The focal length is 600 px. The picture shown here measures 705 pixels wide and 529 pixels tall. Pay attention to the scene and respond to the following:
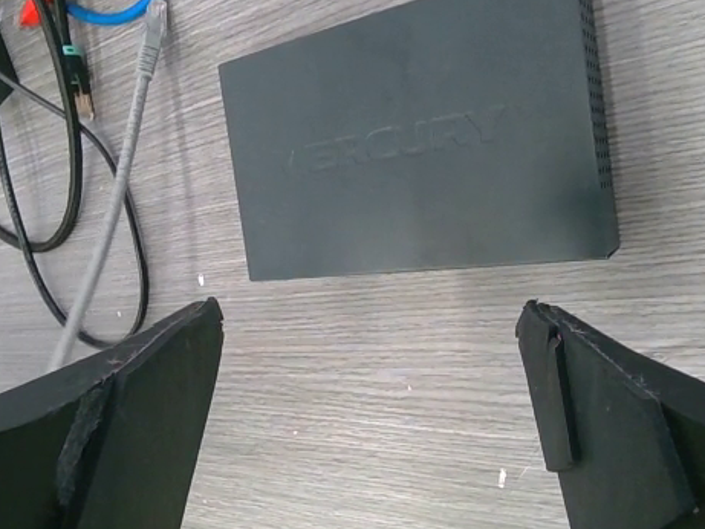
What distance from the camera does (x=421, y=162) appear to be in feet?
0.723

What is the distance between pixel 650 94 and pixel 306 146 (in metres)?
0.132

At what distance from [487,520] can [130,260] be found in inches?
9.62

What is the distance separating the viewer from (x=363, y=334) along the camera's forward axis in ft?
0.913

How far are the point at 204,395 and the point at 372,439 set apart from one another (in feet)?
0.535

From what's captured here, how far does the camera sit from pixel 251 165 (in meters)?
0.267

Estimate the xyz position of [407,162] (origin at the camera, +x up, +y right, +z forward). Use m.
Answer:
(0.038, 0.021, 0.224)

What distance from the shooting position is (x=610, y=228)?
0.196 meters

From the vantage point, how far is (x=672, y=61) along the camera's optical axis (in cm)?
19.1

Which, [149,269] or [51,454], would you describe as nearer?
[51,454]

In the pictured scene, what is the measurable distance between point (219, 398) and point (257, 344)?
47 millimetres

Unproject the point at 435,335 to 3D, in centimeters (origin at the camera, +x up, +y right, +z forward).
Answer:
(-3.0, 3.6, 25.7)

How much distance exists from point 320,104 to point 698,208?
0.145 m

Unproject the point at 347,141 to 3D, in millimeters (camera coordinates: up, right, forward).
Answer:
(49, -2, 236)

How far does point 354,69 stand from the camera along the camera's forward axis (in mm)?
230

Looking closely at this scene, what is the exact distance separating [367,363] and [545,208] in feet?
0.389

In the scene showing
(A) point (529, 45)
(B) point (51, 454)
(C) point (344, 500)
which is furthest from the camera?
(C) point (344, 500)

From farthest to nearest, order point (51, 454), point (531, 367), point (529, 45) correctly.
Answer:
point (529, 45) > point (531, 367) > point (51, 454)

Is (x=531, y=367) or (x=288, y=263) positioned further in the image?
(x=288, y=263)

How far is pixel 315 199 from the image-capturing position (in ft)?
0.819

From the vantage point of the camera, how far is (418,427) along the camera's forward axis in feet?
0.886

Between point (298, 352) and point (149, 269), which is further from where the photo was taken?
point (149, 269)

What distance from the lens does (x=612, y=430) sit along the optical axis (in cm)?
9.6
